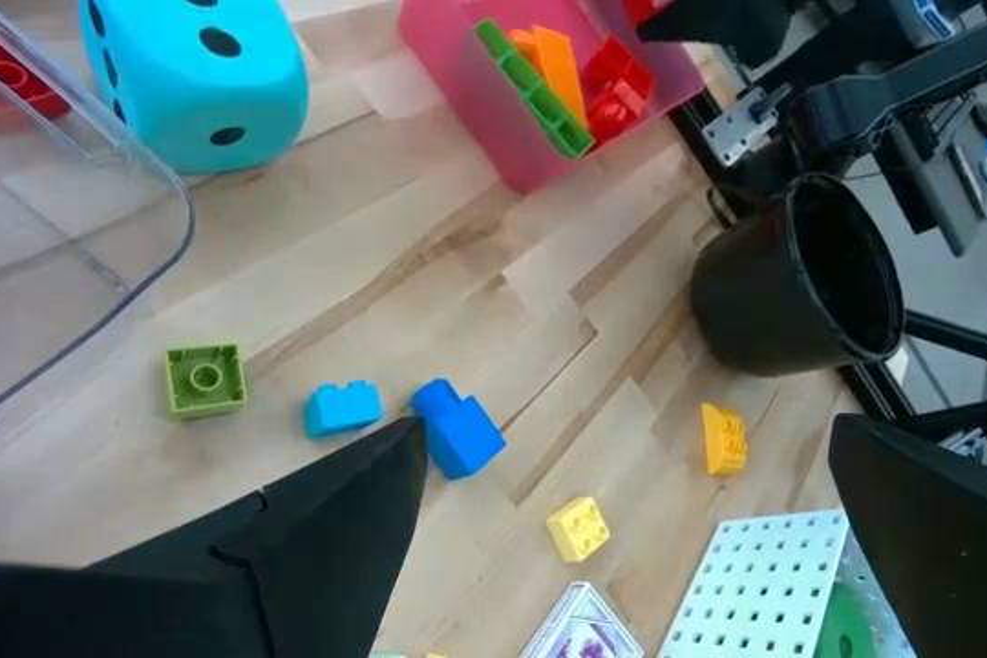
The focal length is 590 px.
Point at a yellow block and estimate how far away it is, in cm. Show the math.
Location: (724, 428)
Opposite edges: (722, 410), (728, 474)
Apparent span = √((728 − 722)² + (474 − 410)²) = 64 px
Actual span ≈ 5.5 cm
Distance from the camera = focal length × actual span ÷ apparent span = 590 × 5.5 ÷ 64 = 50.7 cm
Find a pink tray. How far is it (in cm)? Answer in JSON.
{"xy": [668, 57], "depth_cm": 60.3}
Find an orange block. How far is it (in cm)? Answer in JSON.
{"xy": [552, 44], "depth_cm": 51.0}
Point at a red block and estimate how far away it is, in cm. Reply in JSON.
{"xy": [33, 88], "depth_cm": 28.1}
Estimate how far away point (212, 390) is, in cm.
28.7
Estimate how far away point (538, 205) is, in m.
0.489
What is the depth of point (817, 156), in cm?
58.1
